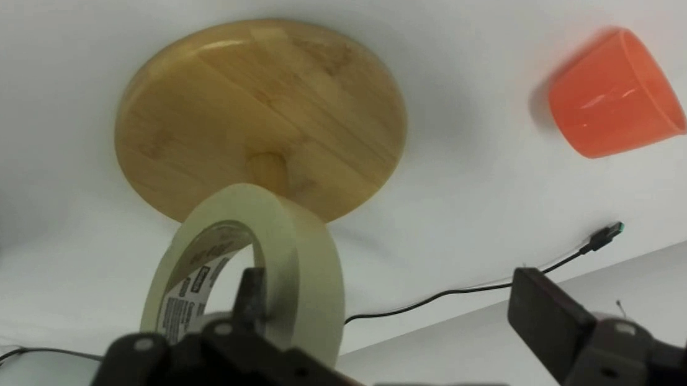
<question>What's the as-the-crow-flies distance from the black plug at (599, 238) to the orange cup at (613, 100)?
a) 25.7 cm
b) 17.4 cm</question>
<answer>a) 25.7 cm</answer>
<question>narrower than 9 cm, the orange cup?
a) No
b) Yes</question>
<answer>b) Yes</answer>
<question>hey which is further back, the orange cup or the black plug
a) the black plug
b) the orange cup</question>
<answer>a) the black plug</answer>
